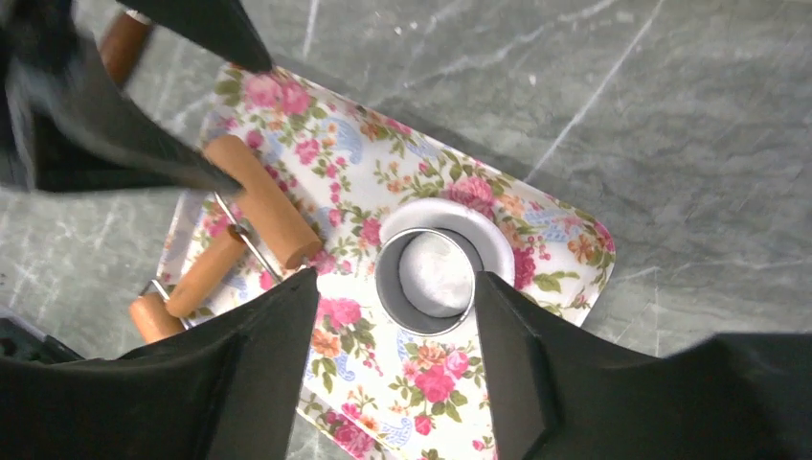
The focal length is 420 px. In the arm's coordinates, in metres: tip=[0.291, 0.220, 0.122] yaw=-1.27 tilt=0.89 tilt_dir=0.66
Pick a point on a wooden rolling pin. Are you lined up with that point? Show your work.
Wooden rolling pin: pixel (282, 229)
Going straight down, the gripper lands at: (475, 251)
Gap right in the picture ~ -0.124 m
Gap up in the picture ~ 0.011 m
Picture right, in the arm's axes = (cos(yaw), sin(yaw)) = (cos(-1.27), sin(-1.27)) = (0.296, -0.955)
Picture up, in the arm's axes = (-sin(yaw), cos(yaw)) = (0.955, 0.296)
Move = gap right * picture right + gap up * picture up = -0.124 * (0.296, -0.955) + 0.011 * (0.955, 0.296) = (-0.026, 0.122) m
Goal = tip + move = (0.291, 0.220) + (-0.026, 0.122) = (0.265, 0.342) m
Distance to move = sqrt((-0.026)**2 + 0.122**2) = 0.125 m
Lined up (within 0.02 m)? 0.125 >= 0.02, so no
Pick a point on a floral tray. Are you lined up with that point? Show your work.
Floral tray: pixel (393, 390)
Going straight down, the gripper lands at: (475, 251)
Gap right in the picture ~ -0.060 m
Gap up in the picture ~ -0.099 m
Picture right, in the arm's axes = (cos(yaw), sin(yaw)) = (cos(-1.27), sin(-1.27)) = (0.296, -0.955)
Picture up, in the arm's axes = (-sin(yaw), cos(yaw)) = (0.955, 0.296)
Move = gap right * picture right + gap up * picture up = -0.060 * (0.296, -0.955) + (-0.099) * (0.955, 0.296) = (-0.112, 0.028) m
Goal = tip + move = (0.291, 0.220) + (-0.112, 0.028) = (0.179, 0.248) m
Distance to move = sqrt((-0.112)**2 + 0.028**2) = 0.115 m
Lined up (within 0.02 m)? 0.115 >= 0.02, so no
